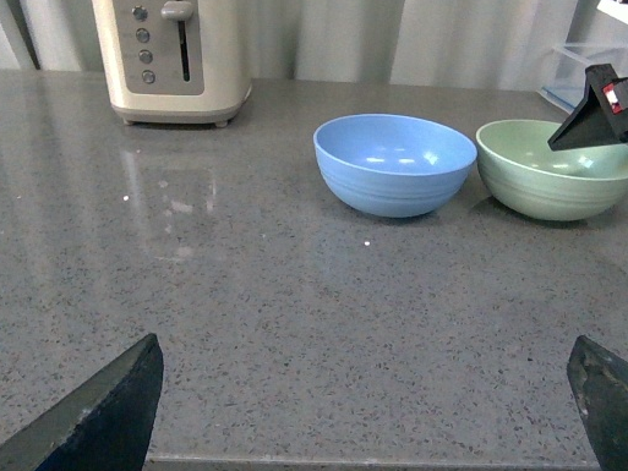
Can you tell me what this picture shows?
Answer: It shows a speckled grey counter with a cream toaster, a blue bowl and a pale green bowl on it, with dark gripper fingers at the lower edges.
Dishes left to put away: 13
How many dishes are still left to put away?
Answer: There are 13 dishes left to put away.
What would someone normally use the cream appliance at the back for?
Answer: Toasting bread.
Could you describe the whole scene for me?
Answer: A shiny, speckled grey countertop fills most of the view, with a cream toaster towards the back left. A blue bowl and a pale green bowl sit side by side to the right, and a dark, pointed object reaches in over the green one. Two dark gripper fingers show at the bottom corners.
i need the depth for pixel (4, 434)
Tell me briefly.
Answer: The depth at pixel (4, 434) is 22.2 centimeters.
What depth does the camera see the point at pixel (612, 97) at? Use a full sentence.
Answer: The range from the camera to the point at pixel (612, 97) is 37.1 centimeters.
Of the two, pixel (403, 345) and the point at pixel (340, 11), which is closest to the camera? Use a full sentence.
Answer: Between pixel (403, 345) and the point at pixel (340, 11), the one that comes first in depth is pixel (403, 345).
